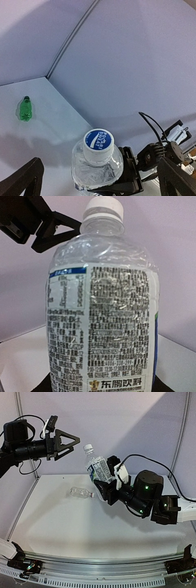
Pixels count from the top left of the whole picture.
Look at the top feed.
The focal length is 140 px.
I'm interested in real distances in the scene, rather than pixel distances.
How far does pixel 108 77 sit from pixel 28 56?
47.7cm

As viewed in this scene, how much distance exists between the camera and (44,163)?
51.1 cm

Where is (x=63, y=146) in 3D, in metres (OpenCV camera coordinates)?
(-0.167, 0.237, 0.640)

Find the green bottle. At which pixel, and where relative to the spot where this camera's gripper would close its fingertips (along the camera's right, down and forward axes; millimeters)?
(25, 109), offset (-341, 4, 497)

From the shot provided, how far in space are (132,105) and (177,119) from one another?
28.2 cm

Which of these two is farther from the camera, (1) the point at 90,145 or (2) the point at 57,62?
(2) the point at 57,62

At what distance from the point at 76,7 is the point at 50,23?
0.585 ft

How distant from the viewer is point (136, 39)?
0.700 metres

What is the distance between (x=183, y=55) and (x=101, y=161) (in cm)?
72.0

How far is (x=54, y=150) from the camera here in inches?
23.39

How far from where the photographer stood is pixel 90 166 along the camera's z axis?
14.1 centimetres

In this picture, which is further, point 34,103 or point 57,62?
point 57,62

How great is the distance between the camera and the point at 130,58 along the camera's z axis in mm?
742

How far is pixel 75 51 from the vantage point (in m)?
0.868

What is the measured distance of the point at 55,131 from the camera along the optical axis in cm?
67.5

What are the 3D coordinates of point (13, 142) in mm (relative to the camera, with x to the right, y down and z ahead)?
(-351, 184, 484)

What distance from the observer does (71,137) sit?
71.5 centimetres

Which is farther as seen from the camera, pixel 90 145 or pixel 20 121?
pixel 20 121
